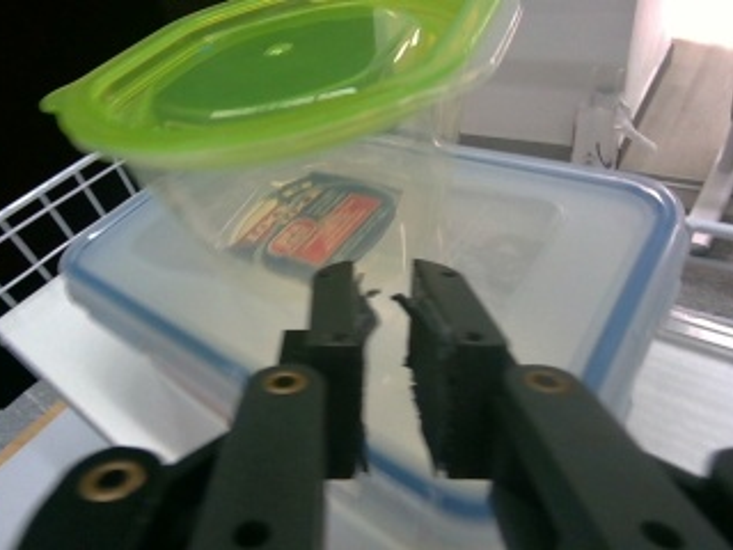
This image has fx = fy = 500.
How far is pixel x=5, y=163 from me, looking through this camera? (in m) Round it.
1.00 metres

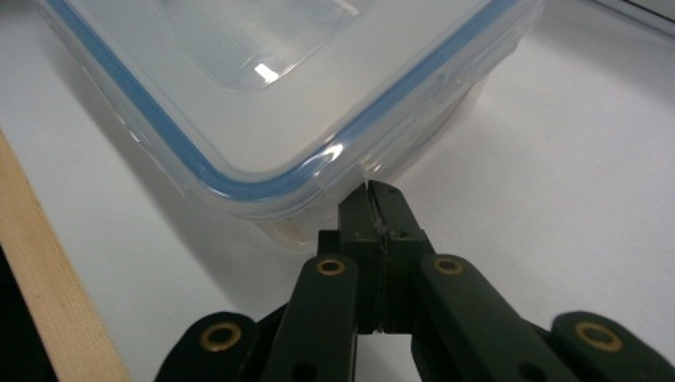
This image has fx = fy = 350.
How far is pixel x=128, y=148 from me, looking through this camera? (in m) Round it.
0.17 metres

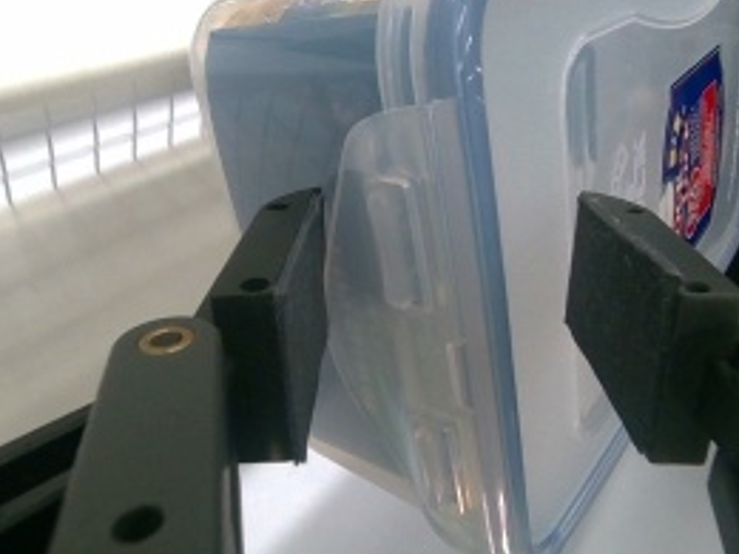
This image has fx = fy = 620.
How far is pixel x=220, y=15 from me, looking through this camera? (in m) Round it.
0.15 metres

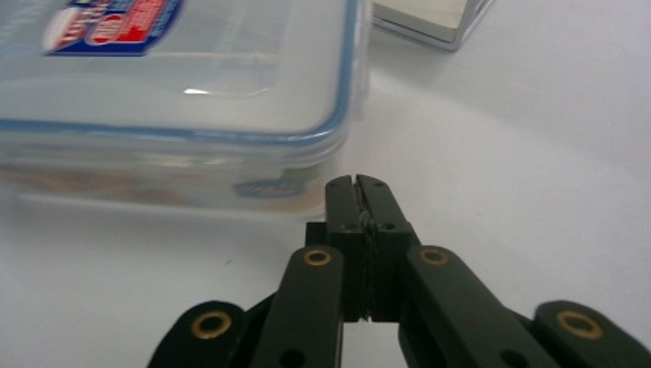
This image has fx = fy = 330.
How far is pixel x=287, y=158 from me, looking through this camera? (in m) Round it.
0.11 metres

